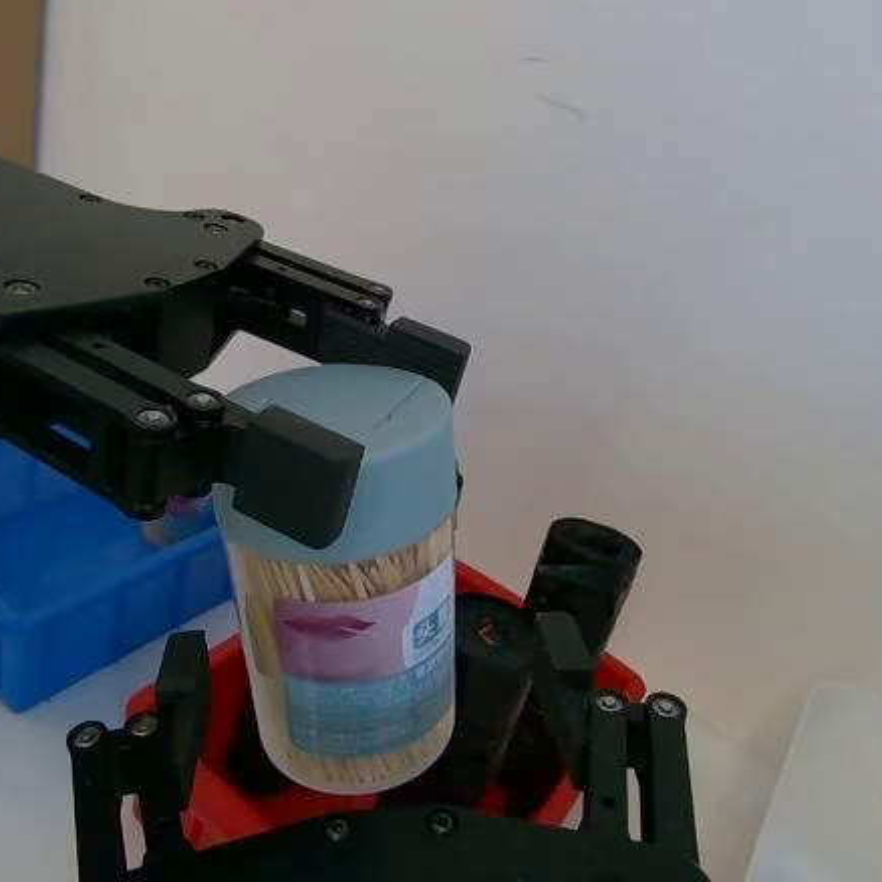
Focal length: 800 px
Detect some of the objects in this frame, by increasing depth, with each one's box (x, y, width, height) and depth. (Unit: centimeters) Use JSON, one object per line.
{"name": "black cylindrical object", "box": [441, 594, 95, 211], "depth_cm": 31.2}
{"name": "red plastic bin", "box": [125, 564, 521, 284], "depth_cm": 31.9}
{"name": "black cylindrical object", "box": [526, 518, 116, 142], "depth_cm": 37.9}

